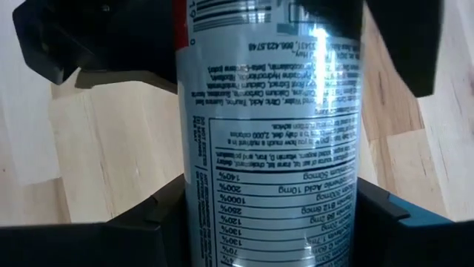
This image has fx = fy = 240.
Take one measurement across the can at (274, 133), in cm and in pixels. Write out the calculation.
True size ≈ 5.1 cm
Edges: (183, 133), (359, 133)
Size in the image = 359 - 183 = 176 px
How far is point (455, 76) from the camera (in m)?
0.183
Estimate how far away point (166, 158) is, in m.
0.207
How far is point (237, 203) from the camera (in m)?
0.062
